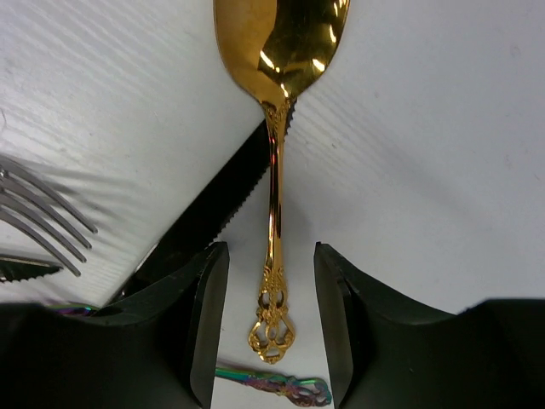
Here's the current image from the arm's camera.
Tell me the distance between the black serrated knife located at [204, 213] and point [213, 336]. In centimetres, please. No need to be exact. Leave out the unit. 5
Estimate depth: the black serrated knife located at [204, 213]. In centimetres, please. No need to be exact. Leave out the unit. 14
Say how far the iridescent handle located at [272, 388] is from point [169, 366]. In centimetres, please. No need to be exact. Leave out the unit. 15
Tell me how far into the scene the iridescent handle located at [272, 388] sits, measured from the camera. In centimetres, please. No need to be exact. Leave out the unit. 20
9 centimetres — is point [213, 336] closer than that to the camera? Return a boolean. False
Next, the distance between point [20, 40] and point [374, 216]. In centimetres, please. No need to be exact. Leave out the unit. 15
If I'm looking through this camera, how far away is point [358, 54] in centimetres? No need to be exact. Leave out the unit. 12
